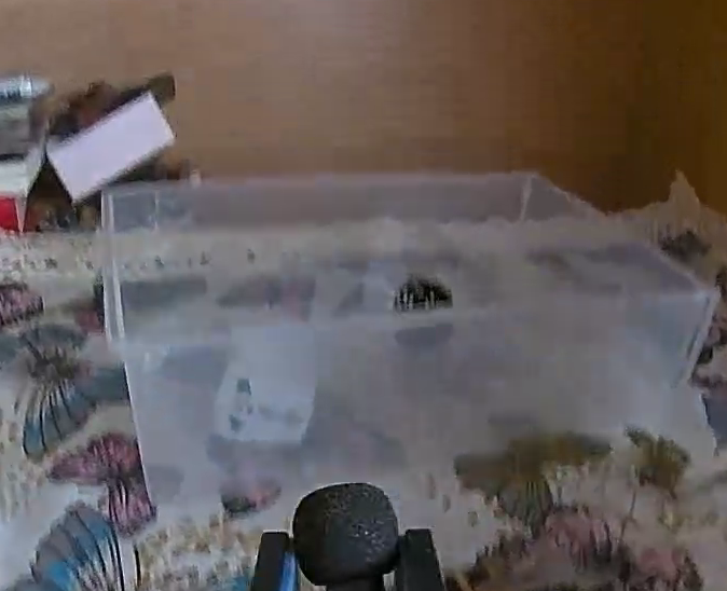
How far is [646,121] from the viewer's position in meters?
0.56

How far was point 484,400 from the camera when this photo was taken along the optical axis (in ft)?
0.83

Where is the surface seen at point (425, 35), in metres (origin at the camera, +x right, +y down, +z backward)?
(0.047, -0.199, -0.476)

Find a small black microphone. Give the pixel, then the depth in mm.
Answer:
[350,539], 100 mm

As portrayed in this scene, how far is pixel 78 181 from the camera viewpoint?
35.3cm

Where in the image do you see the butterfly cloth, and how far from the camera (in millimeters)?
(69, 583), 186 millimeters

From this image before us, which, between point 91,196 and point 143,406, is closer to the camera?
point 143,406

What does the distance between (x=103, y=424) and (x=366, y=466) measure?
111mm

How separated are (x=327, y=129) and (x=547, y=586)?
0.36 meters

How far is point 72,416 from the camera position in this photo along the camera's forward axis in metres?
0.26

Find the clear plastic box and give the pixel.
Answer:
[405,326]

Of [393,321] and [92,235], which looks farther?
[92,235]

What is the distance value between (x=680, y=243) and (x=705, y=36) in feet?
0.60

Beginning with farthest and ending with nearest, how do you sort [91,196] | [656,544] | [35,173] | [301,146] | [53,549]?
1. [301,146]
2. [91,196]
3. [35,173]
4. [656,544]
5. [53,549]

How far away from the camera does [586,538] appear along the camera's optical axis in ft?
0.75

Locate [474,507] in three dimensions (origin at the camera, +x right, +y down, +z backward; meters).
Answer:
(0.042, 0.079, -0.238)

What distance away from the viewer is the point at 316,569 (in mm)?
99

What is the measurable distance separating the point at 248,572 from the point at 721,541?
18.8cm

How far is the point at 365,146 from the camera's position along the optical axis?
500 millimetres

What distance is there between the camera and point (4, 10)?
0.36 meters
